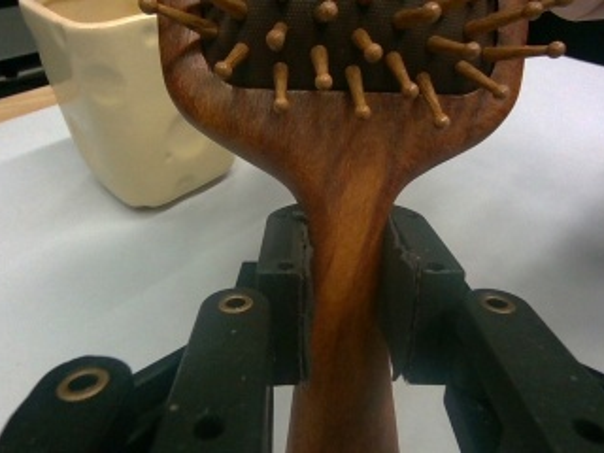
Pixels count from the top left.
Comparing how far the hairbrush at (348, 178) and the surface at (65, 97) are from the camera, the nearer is the hairbrush at (348, 178).
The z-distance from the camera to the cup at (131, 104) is 204 millimetres.
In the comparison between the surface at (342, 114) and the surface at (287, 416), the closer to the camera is the surface at (342, 114).
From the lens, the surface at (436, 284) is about 69 millimetres away.
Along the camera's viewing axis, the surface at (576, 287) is 217 millimetres out.
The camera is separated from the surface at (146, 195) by 243 millimetres.
